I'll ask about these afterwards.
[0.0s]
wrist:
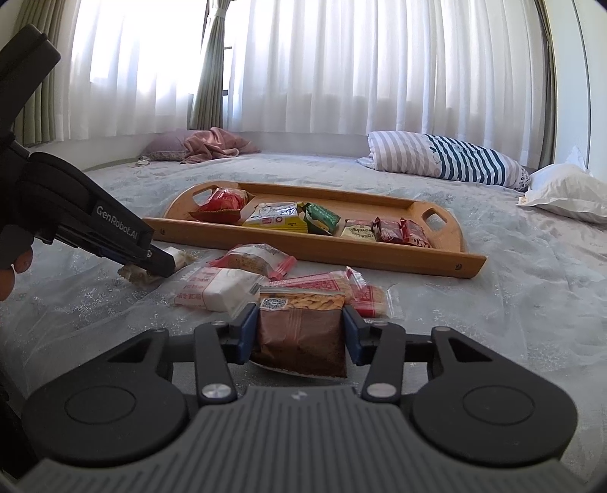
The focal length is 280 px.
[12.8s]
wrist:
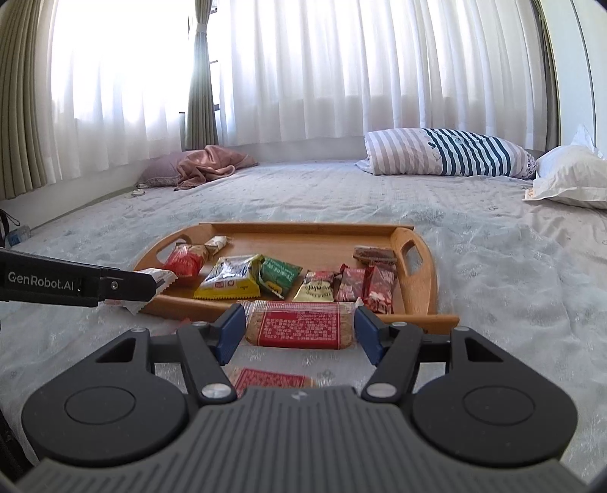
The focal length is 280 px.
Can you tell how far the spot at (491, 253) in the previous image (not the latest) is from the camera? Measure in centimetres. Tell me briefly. Roughly 28.9 cm from the viewpoint.
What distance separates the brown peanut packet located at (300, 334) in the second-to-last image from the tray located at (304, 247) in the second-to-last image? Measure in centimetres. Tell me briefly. Estimated: 14.5 cm.
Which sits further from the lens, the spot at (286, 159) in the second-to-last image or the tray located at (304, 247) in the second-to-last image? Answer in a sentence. The spot at (286, 159) in the second-to-last image is more distant.
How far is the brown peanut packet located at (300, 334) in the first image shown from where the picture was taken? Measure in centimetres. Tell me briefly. About 12.2 cm from the camera.
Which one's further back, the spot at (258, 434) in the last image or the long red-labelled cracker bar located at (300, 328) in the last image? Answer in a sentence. The long red-labelled cracker bar located at (300, 328) in the last image is the farther one.
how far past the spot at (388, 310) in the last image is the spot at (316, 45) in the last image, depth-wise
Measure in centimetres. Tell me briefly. 117.1 cm farther.
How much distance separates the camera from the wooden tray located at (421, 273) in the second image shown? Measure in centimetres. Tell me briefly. Roughly 27.3 cm.
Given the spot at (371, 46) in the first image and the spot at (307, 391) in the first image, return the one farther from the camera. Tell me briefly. The spot at (371, 46) in the first image is farther.
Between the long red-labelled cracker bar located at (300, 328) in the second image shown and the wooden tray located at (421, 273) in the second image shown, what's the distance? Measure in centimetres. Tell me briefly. About 18.4 cm apart.
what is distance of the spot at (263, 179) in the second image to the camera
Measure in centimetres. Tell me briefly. It's about 112.2 cm away.
